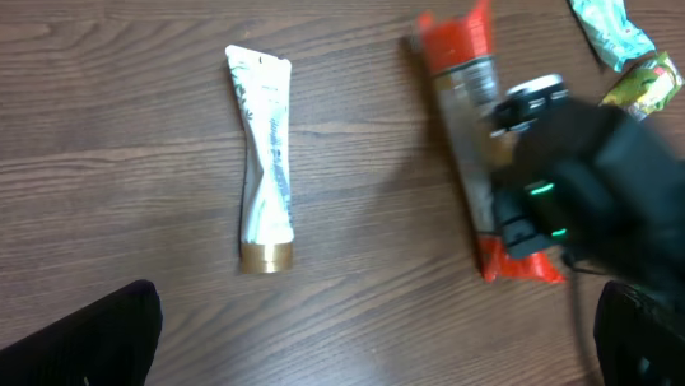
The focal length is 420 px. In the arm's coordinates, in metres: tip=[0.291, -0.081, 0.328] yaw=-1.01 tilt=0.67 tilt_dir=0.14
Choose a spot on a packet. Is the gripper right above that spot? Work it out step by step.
Packet: at (260, 71)
Spot straight below the gripper: (266, 241)
Offset right in the picture ~ -0.012 m
Offset up in the picture ~ 0.159 m
Picture right, in the arm's axes = (cos(yaw), sin(yaw)) = (cos(-1.01), sin(-1.01)) = (0.532, -0.847)
Picture up, in the arm's axes = (-sin(yaw), cos(yaw)) = (0.847, 0.532)
Move = offset right * picture right + offset up * picture up = -0.012 * (0.532, -0.847) + 0.159 * (0.847, 0.532) = (0.128, 0.095) m
New position = tip + move = (0.291, -0.081) + (0.128, 0.095) = (0.419, 0.014) m
Distance to move = sqrt(0.128**2 + 0.095**2) = 0.159 m
Lined up (within 0.02 m)? 0.159 >= 0.02, so no
